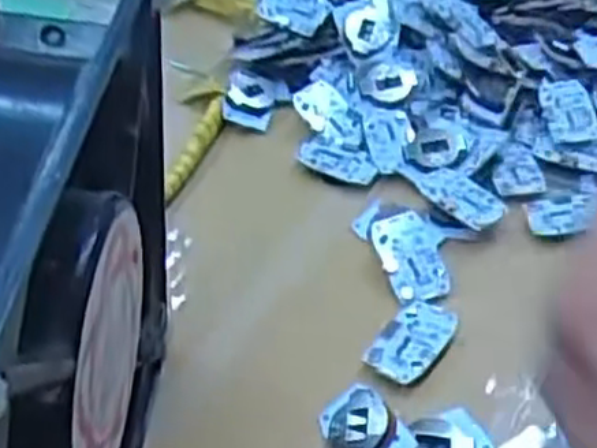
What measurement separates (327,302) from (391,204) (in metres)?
0.046

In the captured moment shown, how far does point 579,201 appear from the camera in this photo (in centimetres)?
31.4

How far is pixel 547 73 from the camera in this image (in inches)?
14.00

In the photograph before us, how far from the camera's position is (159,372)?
0.879 ft

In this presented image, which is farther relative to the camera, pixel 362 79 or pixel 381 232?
pixel 362 79

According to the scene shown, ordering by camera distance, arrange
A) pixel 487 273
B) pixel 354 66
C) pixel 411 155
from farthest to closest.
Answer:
pixel 354 66
pixel 411 155
pixel 487 273

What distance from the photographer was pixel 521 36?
0.373m

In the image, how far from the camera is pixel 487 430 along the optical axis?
0.248m

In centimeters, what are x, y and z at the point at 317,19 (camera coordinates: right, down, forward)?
(0.8, -7.9, 37.3)

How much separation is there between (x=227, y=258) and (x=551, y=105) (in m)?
0.134

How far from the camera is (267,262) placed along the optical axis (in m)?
0.307

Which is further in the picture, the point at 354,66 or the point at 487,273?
the point at 354,66

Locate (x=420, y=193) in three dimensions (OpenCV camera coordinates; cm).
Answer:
(4.1, -1.0, 31.6)

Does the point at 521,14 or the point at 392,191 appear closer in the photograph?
the point at 392,191

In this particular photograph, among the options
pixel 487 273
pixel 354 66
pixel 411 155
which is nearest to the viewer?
pixel 487 273

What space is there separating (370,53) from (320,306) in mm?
121

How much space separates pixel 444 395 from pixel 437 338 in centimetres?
1.8

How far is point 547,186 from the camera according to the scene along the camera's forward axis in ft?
1.061

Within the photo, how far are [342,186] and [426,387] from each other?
9.3cm

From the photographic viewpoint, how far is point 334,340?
10.84 inches

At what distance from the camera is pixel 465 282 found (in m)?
0.294

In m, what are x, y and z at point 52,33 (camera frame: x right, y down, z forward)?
(-0.049, -0.038, 0.201)

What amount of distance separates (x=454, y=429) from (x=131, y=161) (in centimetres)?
11.0
